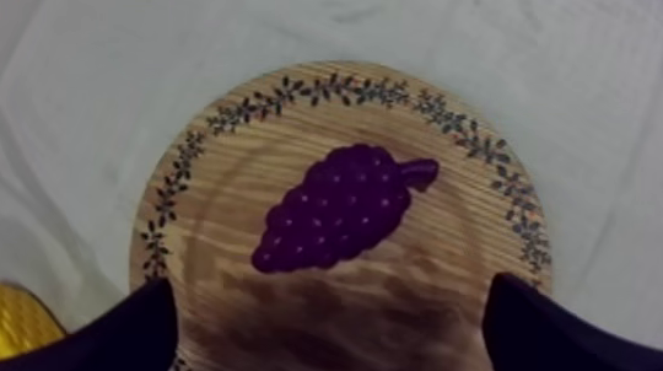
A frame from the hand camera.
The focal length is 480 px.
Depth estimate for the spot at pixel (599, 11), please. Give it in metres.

Around 0.329 m

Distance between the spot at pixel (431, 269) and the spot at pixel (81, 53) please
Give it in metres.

Around 0.395 m

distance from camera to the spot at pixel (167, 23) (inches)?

Around 16.0 in

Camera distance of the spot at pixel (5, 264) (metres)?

Around 0.435 m

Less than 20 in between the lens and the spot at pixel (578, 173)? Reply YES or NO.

YES

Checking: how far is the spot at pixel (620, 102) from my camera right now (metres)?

Around 0.321 m

